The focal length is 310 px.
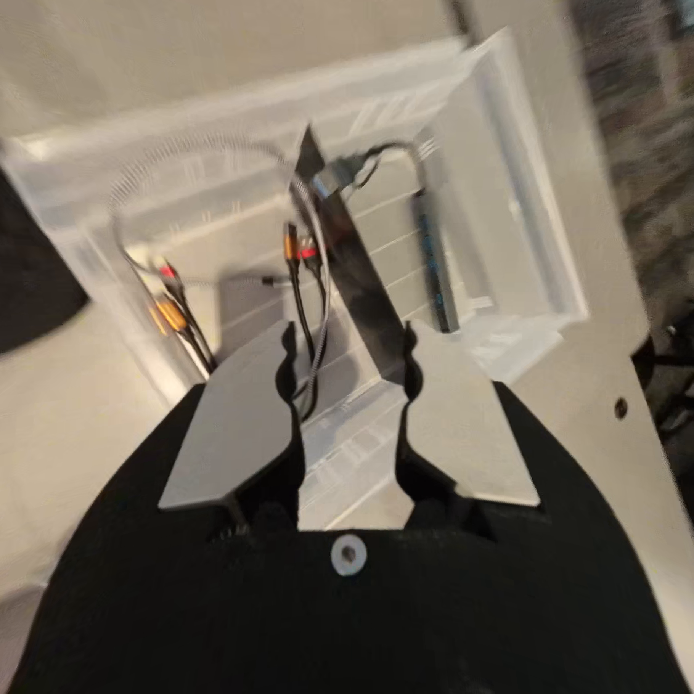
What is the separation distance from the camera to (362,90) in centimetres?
17.4

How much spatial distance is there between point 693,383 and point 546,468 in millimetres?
2729

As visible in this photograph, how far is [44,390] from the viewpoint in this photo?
0.203m

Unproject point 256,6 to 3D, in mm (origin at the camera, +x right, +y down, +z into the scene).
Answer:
(-70, -266, 236)

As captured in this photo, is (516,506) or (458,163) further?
(458,163)

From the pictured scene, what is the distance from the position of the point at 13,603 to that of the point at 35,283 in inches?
7.91

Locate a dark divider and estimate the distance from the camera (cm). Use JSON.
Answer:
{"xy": [360, 292], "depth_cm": 23.5}

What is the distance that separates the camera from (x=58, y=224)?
15.7 cm

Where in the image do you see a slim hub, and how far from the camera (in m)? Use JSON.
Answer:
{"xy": [435, 268], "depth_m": 0.292}

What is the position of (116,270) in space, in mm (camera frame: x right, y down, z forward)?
(-132, -44, 179)

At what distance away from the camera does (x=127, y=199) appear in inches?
6.38

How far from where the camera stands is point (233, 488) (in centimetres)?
6.5

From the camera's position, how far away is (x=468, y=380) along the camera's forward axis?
93 millimetres

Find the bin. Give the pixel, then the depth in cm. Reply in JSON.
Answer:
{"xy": [502, 105], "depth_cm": 21.2}

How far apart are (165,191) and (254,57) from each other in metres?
0.158

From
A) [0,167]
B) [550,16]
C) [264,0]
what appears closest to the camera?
[0,167]

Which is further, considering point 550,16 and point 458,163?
point 550,16

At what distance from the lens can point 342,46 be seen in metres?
0.263

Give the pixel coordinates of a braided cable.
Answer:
(325, 315)

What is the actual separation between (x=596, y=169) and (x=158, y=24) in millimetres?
501

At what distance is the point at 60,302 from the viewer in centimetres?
19.0
